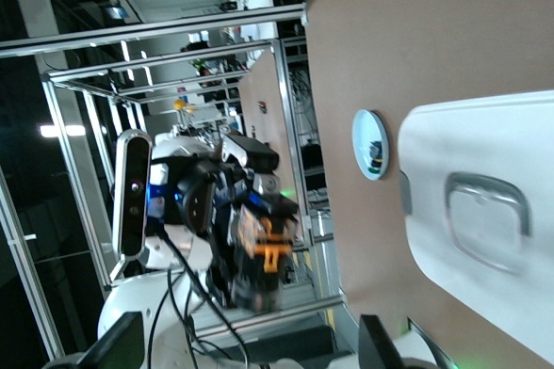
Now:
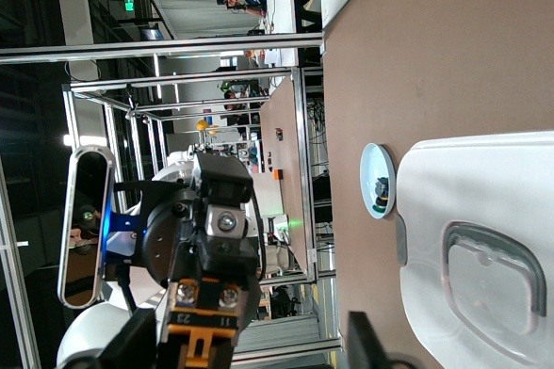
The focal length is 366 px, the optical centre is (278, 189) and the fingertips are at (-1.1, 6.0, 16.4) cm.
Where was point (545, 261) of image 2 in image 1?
[530, 194]
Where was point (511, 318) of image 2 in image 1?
[503, 242]
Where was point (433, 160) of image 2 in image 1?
[431, 122]
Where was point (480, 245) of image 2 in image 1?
[476, 188]
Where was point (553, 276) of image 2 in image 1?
[537, 205]
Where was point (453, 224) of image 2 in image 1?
[452, 174]
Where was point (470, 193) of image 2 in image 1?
[465, 147]
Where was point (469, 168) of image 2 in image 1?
[463, 127]
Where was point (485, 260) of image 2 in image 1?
[481, 200]
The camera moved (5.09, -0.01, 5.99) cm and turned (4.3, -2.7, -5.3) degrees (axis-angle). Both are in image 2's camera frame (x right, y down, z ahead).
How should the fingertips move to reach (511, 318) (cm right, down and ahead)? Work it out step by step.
Match in image 1: (503, 242)
Lens distortion: small
With the camera's turn undone = (503, 242) rotated by (-4.3, 2.7, 5.3) degrees = (524, 295)
Parallax in y = 295 - 318 = -23 px
Pixels from centre = 295 - 189 = 106 px
Depth = (focal length · move down - pixels from centre · move ahead) / parallax = (366 · (-0.01) - 106 · 5.99) / (-23) = (-3.66 - 634.94) / (-23) = -638.6 / (-23) = 27.8 cm
Right of the camera ≈ 17.9 cm
Down from the camera ≈ 9.9 cm
From the fingertips = (right, down, depth) - fingertips = (17.9, 9.9, 27.8) - (-1.1, 6.0, 16.4) = (19.0, 3.9, 11.4) cm
Between the fingers? no
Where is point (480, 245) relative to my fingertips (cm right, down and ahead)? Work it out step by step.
Match in image 1: (476, 188)
Lens distortion: small
With the camera's turn undone = (476, 188) rotated by (-4.3, 2.7, 5.3) degrees = (498, 236)
Parallax in x = 498 - 480 = 18 px
Pixels from centre = 498 - 278 = 220 px
Depth = (focal length · move right - pixels from centre · move ahead) / parallax = (366 · 5.09 - 220 · 5.99) / 18 = (1862.94 - 1317.8) / 18 = 545.14 / 18 = 30.3 cm
Right of the camera ≈ 17.0 cm
Down from the camera ≈ 4.6 cm
From the fingertips = (right, down, depth) - fingertips = (17.0, 4.6, 30.3) - (-1.1, 6.0, 16.4) = (18.1, -1.4, 13.9) cm
Between the fingers? no
